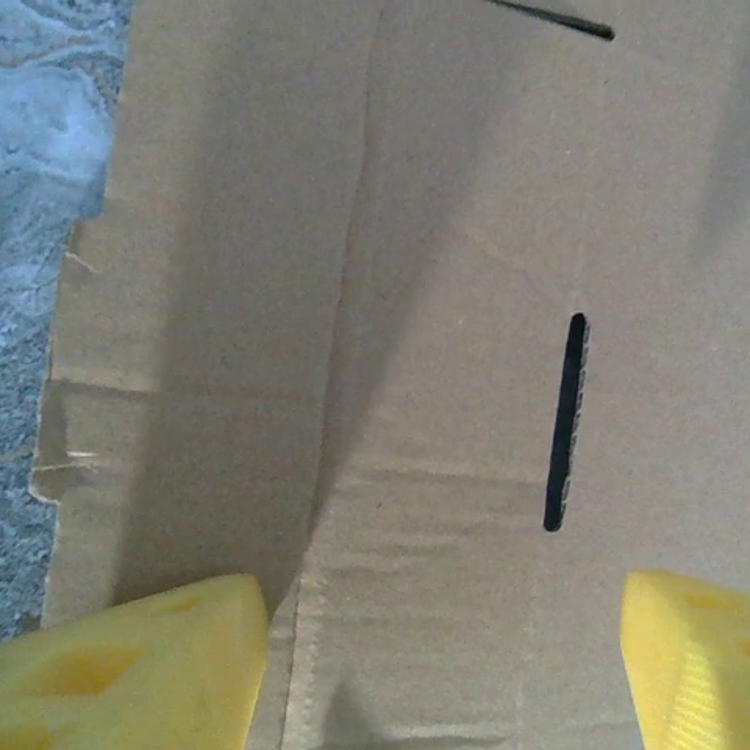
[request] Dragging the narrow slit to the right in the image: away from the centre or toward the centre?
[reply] away from the centre
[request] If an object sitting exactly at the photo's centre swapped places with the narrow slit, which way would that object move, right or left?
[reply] right
